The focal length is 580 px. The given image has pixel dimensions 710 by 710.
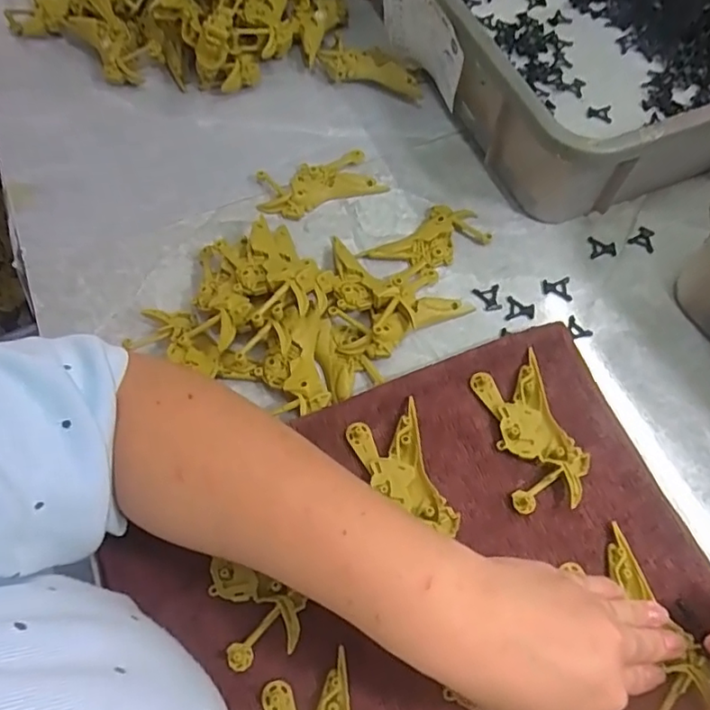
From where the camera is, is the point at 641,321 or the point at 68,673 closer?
the point at 68,673

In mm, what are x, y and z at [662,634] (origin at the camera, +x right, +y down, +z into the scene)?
(172, 156, 324)

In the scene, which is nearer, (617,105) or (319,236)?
(319,236)

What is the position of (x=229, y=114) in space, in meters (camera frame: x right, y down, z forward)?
(-0.116, -0.221, 0.534)

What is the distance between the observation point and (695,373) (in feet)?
1.389

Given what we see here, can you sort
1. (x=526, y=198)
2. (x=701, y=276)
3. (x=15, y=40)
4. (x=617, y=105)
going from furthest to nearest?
(x=15, y=40) > (x=617, y=105) > (x=526, y=198) > (x=701, y=276)

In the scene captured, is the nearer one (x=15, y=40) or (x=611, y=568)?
(x=611, y=568)

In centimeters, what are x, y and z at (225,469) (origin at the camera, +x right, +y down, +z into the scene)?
(-6.1, 5.5, 27.6)

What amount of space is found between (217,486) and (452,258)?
27.1 cm

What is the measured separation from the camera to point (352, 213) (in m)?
0.483

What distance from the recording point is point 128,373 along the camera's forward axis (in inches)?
11.82

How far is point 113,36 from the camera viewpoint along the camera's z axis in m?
0.563

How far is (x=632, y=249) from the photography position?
470mm

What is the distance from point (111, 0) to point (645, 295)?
590 millimetres

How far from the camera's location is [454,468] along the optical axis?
380 mm

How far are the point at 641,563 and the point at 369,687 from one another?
0.586 ft

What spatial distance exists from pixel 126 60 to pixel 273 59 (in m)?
0.141

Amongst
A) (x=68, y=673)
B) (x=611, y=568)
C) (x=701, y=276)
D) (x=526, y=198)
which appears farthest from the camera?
(x=526, y=198)

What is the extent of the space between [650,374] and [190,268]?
355 millimetres

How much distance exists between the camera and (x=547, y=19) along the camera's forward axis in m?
0.589

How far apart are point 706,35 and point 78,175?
0.601 meters

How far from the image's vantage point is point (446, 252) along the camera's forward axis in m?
0.460

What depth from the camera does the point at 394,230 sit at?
1.563 ft
